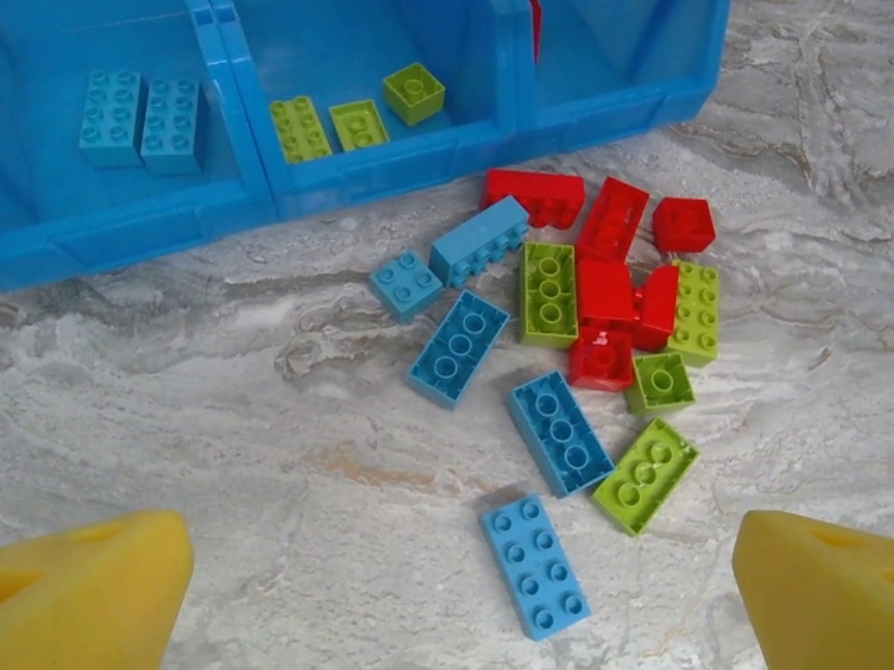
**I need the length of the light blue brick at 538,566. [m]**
0.064 m

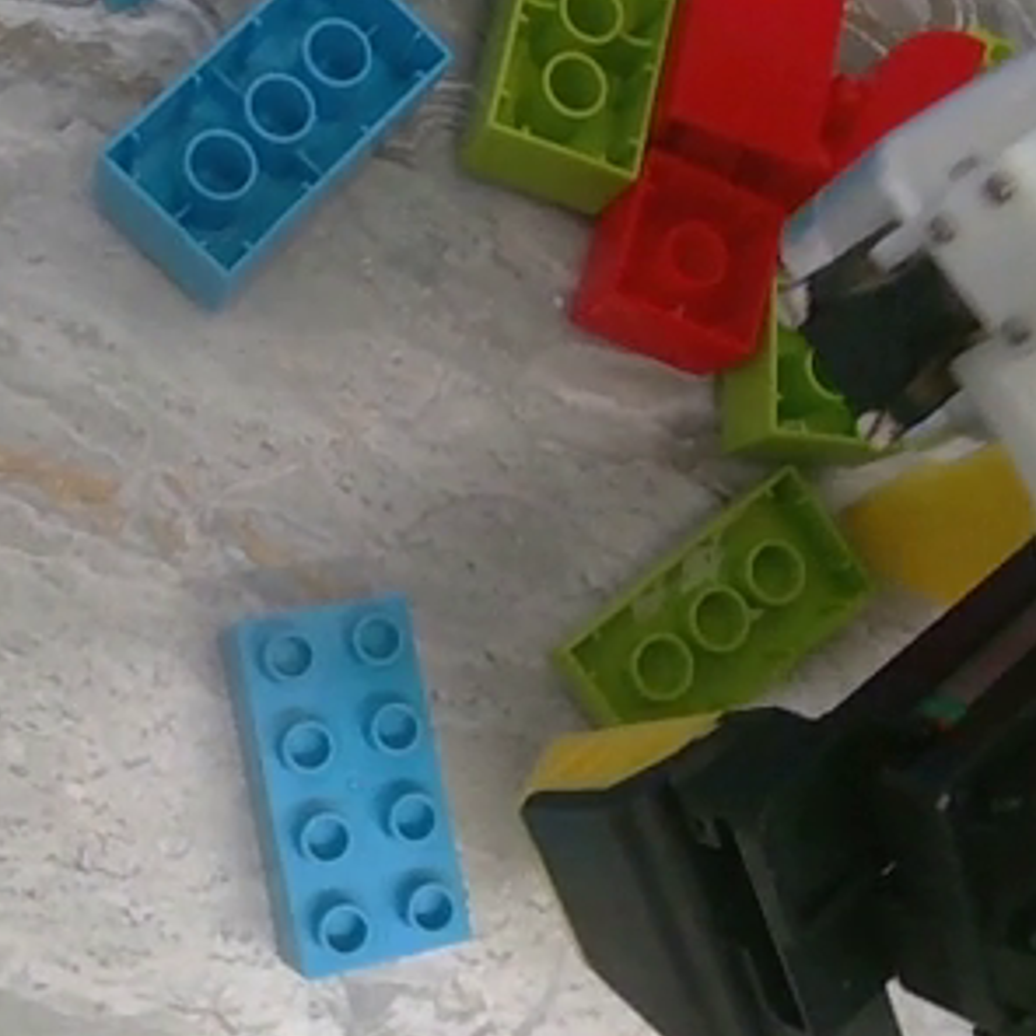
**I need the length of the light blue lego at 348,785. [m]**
0.063 m

